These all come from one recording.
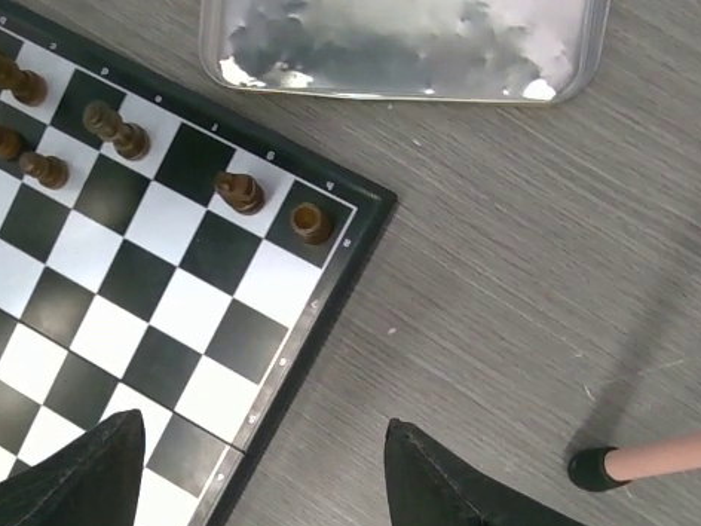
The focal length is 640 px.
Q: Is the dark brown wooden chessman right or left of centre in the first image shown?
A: Left
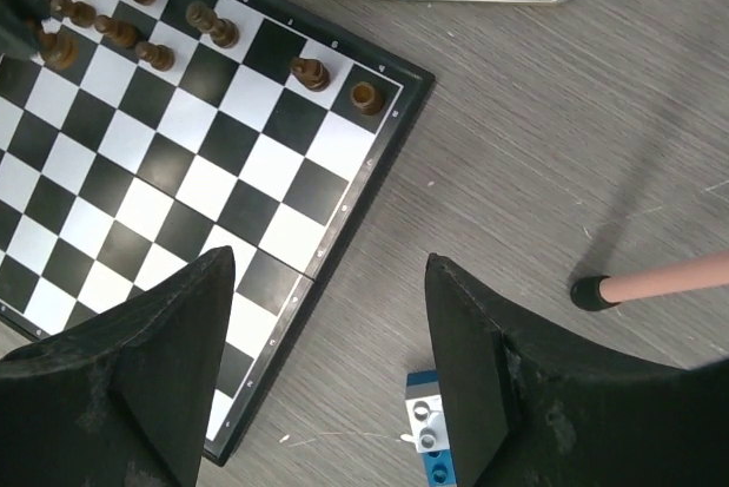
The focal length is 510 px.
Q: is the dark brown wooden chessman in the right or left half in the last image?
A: Left
